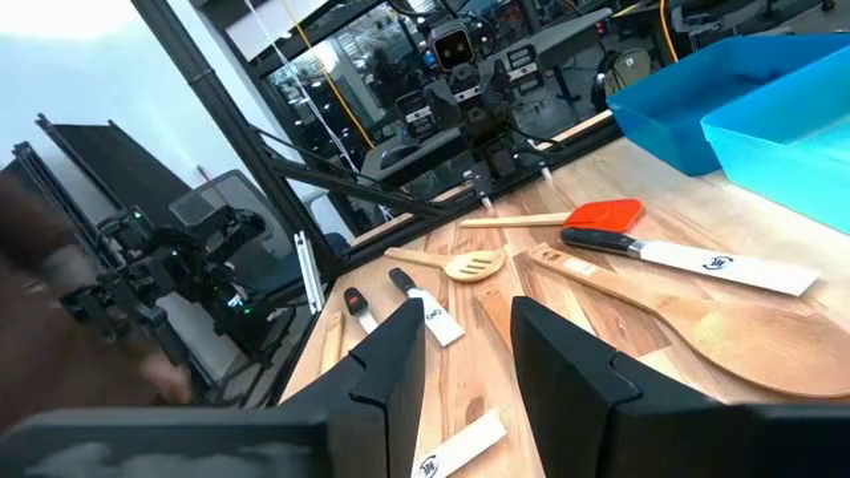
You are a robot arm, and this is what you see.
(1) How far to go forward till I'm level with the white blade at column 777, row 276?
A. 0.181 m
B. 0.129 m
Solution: A. 0.181 m
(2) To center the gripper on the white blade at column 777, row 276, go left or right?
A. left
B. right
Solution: B. right
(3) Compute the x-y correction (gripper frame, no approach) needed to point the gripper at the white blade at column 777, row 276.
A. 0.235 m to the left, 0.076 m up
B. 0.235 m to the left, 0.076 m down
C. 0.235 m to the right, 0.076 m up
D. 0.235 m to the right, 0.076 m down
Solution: D. 0.235 m to the right, 0.076 m down
